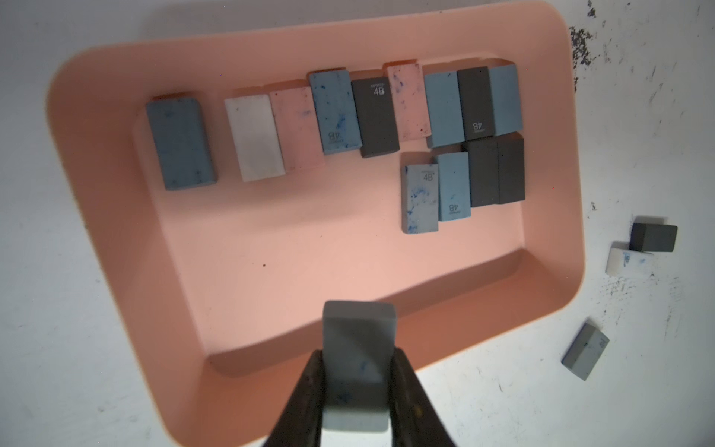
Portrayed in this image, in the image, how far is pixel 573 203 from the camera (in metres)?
0.172

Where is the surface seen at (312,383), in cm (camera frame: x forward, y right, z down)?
(7.6, -1.3, 4.7)

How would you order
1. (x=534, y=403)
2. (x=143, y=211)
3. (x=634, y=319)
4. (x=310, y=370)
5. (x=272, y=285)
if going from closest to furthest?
(x=310, y=370)
(x=143, y=211)
(x=272, y=285)
(x=534, y=403)
(x=634, y=319)

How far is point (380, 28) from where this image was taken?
0.133 m

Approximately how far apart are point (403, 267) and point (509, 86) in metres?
0.145

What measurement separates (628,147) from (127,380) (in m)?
0.428

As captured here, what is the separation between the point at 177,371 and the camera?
137 millimetres

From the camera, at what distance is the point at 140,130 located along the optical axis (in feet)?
0.457

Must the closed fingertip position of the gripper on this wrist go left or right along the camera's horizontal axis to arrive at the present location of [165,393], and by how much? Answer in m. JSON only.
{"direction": "left", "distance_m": 0.096}

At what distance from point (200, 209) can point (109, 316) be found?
7.9cm

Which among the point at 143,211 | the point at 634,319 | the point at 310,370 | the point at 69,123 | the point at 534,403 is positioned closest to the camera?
the point at 310,370

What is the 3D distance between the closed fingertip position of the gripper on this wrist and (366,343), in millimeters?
17

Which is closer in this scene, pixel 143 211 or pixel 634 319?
pixel 143 211

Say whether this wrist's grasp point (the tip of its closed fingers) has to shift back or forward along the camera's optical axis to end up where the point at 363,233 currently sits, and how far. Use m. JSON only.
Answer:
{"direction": "forward", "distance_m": 0.081}

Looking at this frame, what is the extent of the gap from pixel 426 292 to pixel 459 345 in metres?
0.041

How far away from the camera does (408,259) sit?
188mm

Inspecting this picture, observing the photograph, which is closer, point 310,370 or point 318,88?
point 310,370

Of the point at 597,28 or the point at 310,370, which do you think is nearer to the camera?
the point at 310,370

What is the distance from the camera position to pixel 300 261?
16.9cm

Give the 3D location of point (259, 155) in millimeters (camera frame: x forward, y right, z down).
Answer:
(148, -57, -34)

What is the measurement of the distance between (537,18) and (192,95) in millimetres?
211

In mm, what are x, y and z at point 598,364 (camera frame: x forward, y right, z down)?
(253, 244, 138)

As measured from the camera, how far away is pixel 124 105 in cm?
12.8

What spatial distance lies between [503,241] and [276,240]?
178 millimetres

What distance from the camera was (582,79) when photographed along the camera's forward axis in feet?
0.692

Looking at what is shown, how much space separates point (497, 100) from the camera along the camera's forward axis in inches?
7.11

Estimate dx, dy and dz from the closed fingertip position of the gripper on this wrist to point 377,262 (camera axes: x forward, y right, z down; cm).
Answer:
(8.7, 1.6, -2.0)
